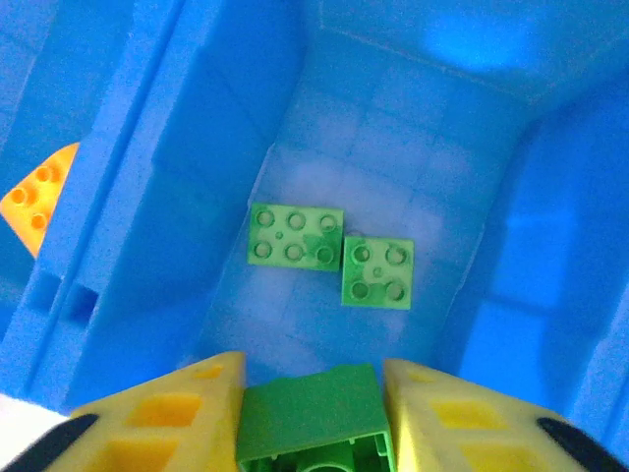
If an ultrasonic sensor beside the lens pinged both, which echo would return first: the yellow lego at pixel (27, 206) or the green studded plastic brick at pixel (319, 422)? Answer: The green studded plastic brick.
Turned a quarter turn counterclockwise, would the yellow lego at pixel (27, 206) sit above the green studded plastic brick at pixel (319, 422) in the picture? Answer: No.
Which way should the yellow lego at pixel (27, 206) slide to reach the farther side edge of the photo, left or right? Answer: Right.
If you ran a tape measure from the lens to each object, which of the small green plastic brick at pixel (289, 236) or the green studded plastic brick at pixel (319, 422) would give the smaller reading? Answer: The green studded plastic brick.
